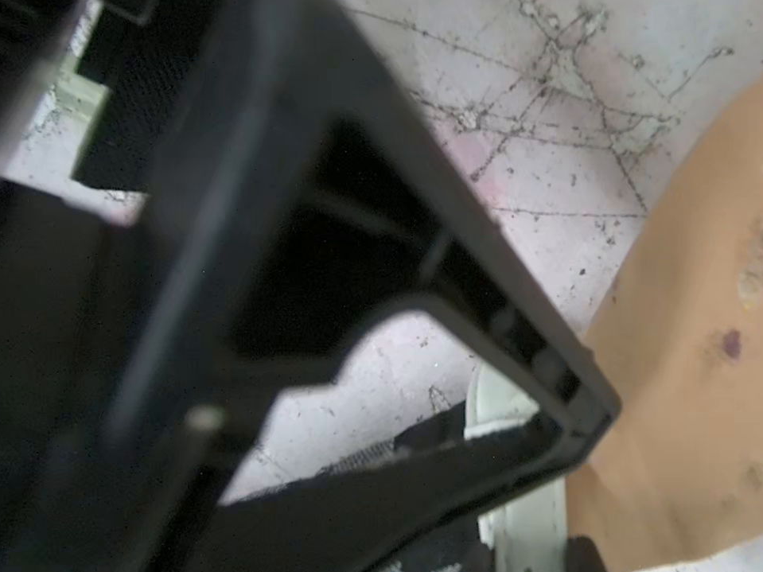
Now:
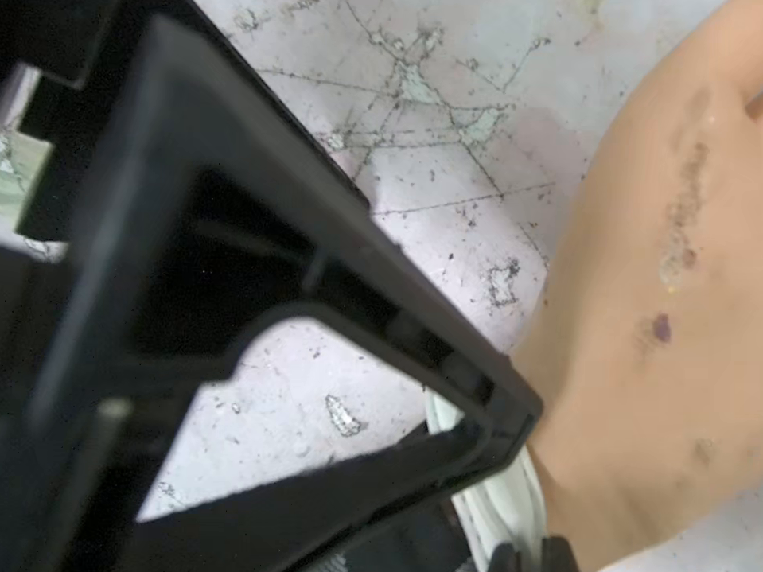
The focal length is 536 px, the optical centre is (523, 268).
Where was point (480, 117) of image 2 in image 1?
[636, 125]
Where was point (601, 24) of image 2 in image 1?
out of view
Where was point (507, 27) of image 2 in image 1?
[684, 26]
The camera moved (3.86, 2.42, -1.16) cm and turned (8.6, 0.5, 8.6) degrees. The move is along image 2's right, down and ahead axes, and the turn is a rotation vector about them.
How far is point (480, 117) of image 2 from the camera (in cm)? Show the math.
Match in image 1: (636, 125)
Lens distortion: small, but non-square pixels can throw off triangulation
Depth by eye ≈ 16.1 cm
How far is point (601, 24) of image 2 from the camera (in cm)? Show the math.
Match in image 1: out of view, so can't triangulate
Depth by eye ≈ 15.5 cm
